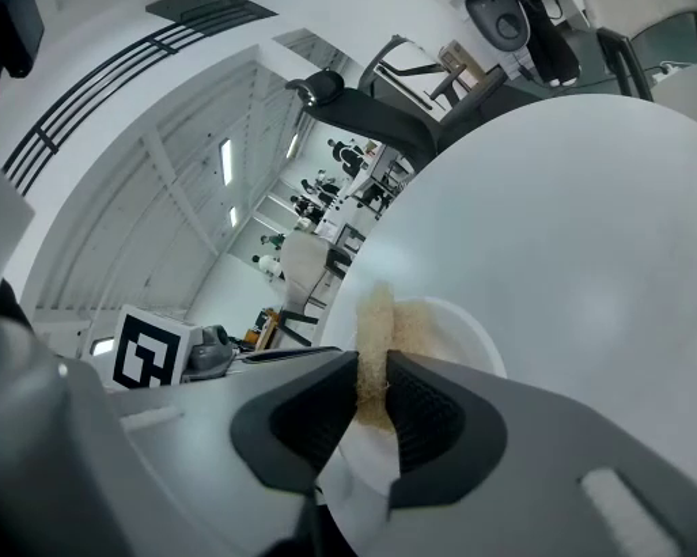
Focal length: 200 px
Okay, point column 450, row 216 versus point column 421, row 194: which one's closer to the camera? point column 450, row 216
Estimate the camera's range to point column 366, row 332. Measure in m. 0.119 m
Taking 5 m as the threshold, is point column 264, row 95 beyond it from the camera? no
